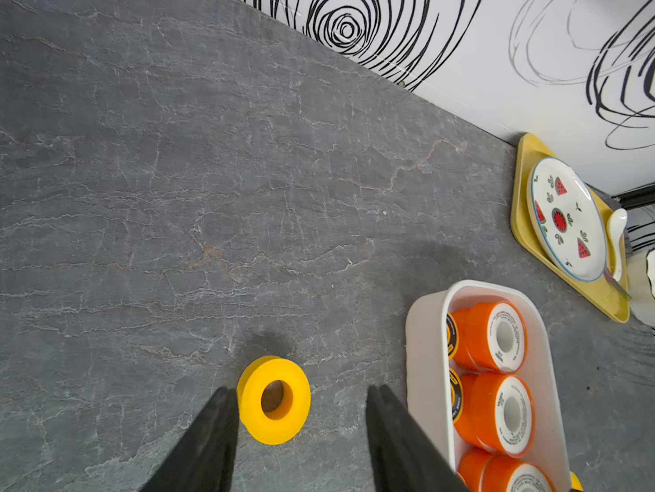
(1) To point the jaws dead-on at the yellow spool at (273, 427), how much should they move horizontally and vertically in the gripper's frame?
Solution: left 2.2cm, down 14.6cm
(2) Say how far the tool tip is from the orange spool at (490, 325).
Solution: 30.7cm
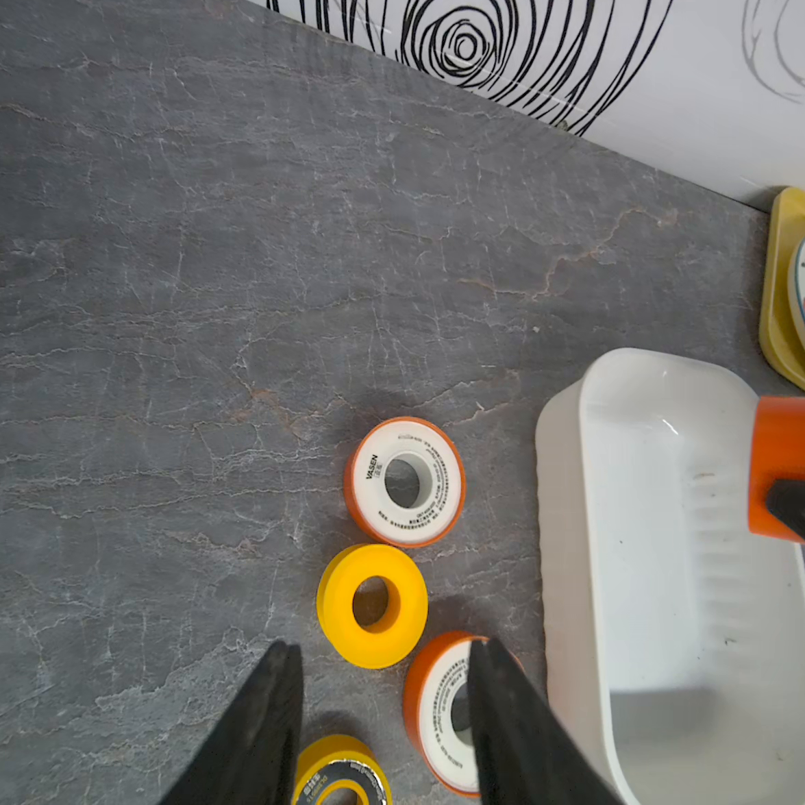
(3) Say how far the tool tip is from the yellow spool at (372, 646).
Solution: 16.1cm
